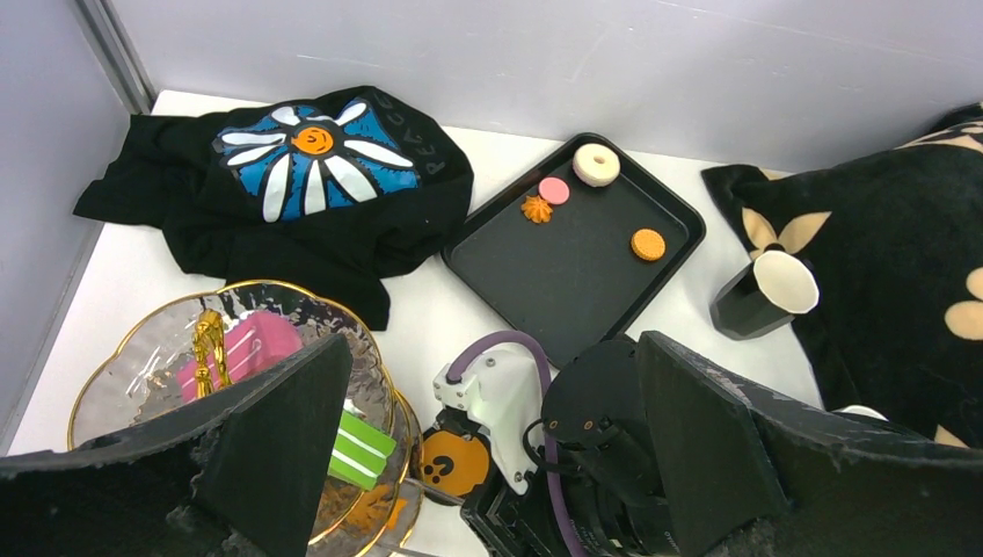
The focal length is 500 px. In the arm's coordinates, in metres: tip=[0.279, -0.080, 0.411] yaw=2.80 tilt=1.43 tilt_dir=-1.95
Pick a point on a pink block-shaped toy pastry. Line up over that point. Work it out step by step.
Pink block-shaped toy pastry: pixel (264, 341)
Going straight down, the gripper lands at: (413, 503)
Gap right in the image ≈ -0.098 m
Gap up in the image ≈ 0.049 m
Image right, in the arm's axes = (cos(yaw), sin(yaw)) = (cos(2.80), sin(2.80)) = (-0.942, 0.335)
Image up, in the arm's axes = (-sin(yaw), cos(yaw)) = (-0.335, -0.942)
Move = gap right · image right + gap up · image up = -0.098 · (-0.942, 0.335) + 0.049 · (-0.335, -0.942) = (0.076, -0.079) m
Goal = tip + move = (0.279, -0.080) + (0.076, -0.079) = (0.355, -0.159) m
Distance to move = √(0.076² + (-0.079)²) = 0.110 m
Lined up already (within 0.02 m)? 0.110 ≥ 0.02, so no
